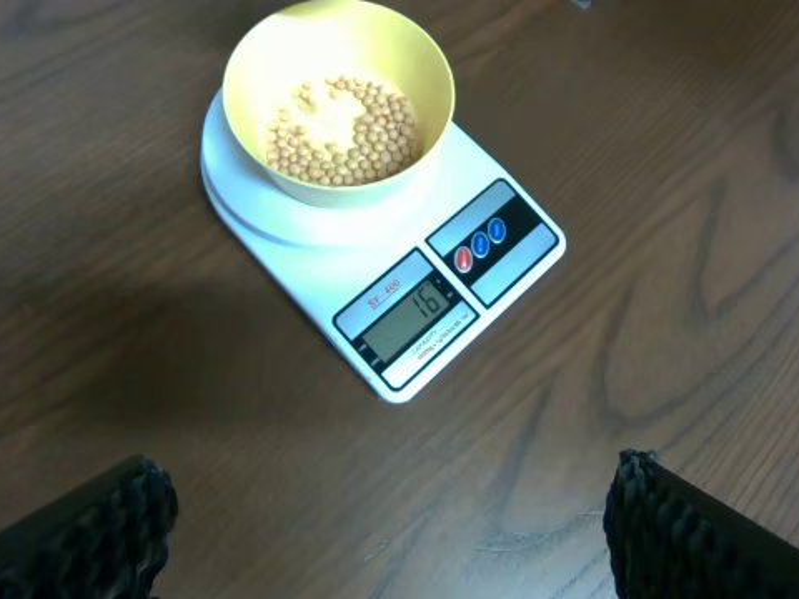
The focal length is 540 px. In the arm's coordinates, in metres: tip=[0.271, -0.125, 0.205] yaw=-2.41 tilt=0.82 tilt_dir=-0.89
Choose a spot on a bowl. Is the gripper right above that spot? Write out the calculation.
Bowl: pixel (330, 39)
Where the gripper would land: (372, 499)
Gap right in the image ~ -0.032 m
Gap up in the image ~ 0.249 m
Image right, in the arm's axes = (cos(yaw), sin(yaw)) = (cos(-2.41), sin(-2.41)) = (-0.744, -0.668)
Image up, in the arm's axes = (-sin(yaw), cos(yaw)) = (0.668, -0.744)
Move = gap right * image right + gap up * image up = -0.032 * (-0.744, -0.668) + 0.249 * (0.668, -0.744) = (0.190, -0.164) m
New position = tip + move = (0.271, -0.125) + (0.190, -0.164) = (0.461, -0.289) m
Length of the move = sqrt(0.190**2 + (-0.164)**2) = 0.251 m
Lined up (within 0.02 m)? 0.251 >= 0.02, so no
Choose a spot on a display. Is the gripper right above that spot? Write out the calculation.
Display: pixel (411, 316)
Where the gripper would land: (372, 499)
Gap right in the image ~ 0.020 m
Gap up in the image ~ 0.099 m
Image right, in the arm's axes = (cos(yaw), sin(yaw)) = (cos(-2.41), sin(-2.41)) = (-0.744, -0.668)
Image up, in the arm's axes = (-sin(yaw), cos(yaw)) = (0.668, -0.744)
Move = gap right * image right + gap up * image up = 0.020 * (-0.744, -0.668) + 0.099 * (0.668, -0.744) = (0.051, -0.087) m
New position = tip + move = (0.271, -0.125) + (0.051, -0.087) = (0.322, -0.212) m
Length of the move = sqrt(0.051**2 + (-0.087)**2) = 0.101 m
Lined up (within 0.02 m)? 0.101 >= 0.02, so no
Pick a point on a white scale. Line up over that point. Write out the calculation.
White scale: pixel (403, 272)
Where the gripper would land: (372, 499)
Gap right in the image ~ 0.015 m
Gap up in the image ~ 0.125 m
Image right, in the arm's axes = (cos(yaw), sin(yaw)) = (cos(-2.41), sin(-2.41)) = (-0.744, -0.668)
Image up, in the arm's axes = (-sin(yaw), cos(yaw)) = (0.668, -0.744)
Move = gap right * image right + gap up * image up = 0.015 * (-0.744, -0.668) + 0.125 * (0.668, -0.744) = (0.072, -0.103) m
New position = tip + move = (0.271, -0.125) + (0.072, -0.103) = (0.343, -0.228) m
Length of the move = sqrt(0.072**2 + (-0.103)**2) = 0.126 m
Lined up before the move (within 0.02 m)? 0.126 >= 0.02, so no
